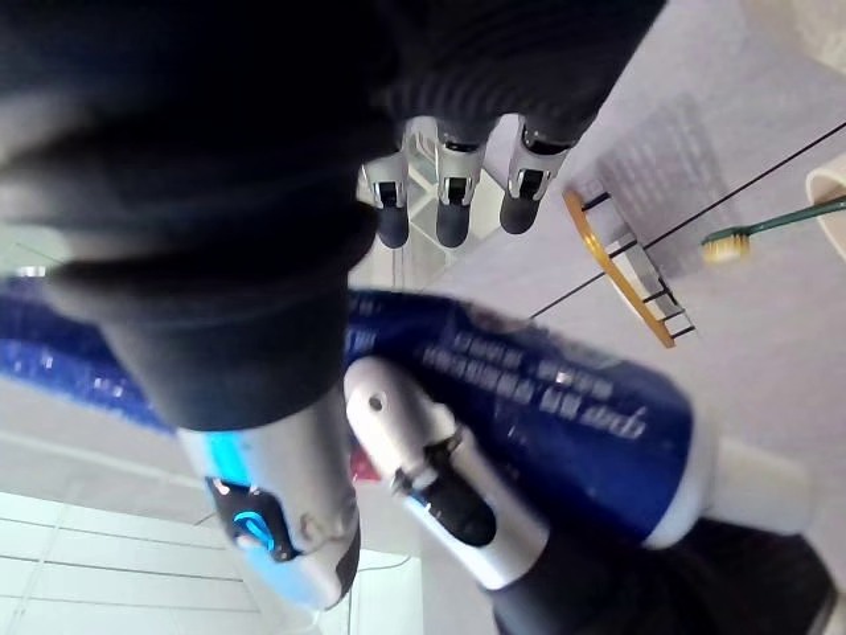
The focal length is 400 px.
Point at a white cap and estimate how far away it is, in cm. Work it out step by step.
Location: (762, 490)
Endpoints: (755, 526), (770, 454)
Size in the image = sqrt((770 - 755)^2 + (526 - 454)^2) = 74 px
True size: about 1.5 cm
Distance = focal length * true size / size in the image = 400 * 1.5 / 74 = 8.1 cm
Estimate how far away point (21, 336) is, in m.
0.105
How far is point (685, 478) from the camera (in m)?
0.070
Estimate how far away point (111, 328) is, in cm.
4.8
